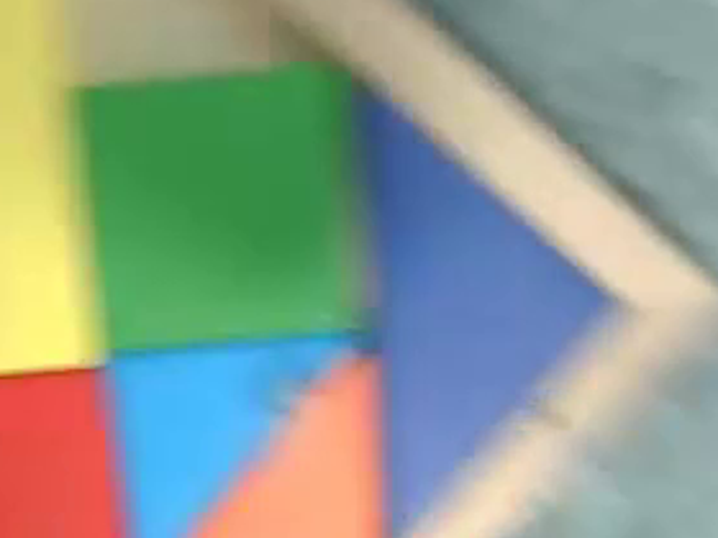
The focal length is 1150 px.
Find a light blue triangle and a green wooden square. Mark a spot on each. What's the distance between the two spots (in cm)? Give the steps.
Light blue triangle: pixel (196, 408), depth ≈ 16.5 cm
Green wooden square: pixel (224, 178), depth ≈ 15.7 cm
Difference in the image plane ≈ 3.2 cm
Depth difference = 16.5 - 15.7 = 0.8 cm
Total distance = √(difference in the image plane² + depth difference²) = √(3.2² + 0.8²) = 3.3 cm
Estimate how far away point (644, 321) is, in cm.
16.5
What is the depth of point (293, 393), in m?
0.165
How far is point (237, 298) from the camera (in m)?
0.161
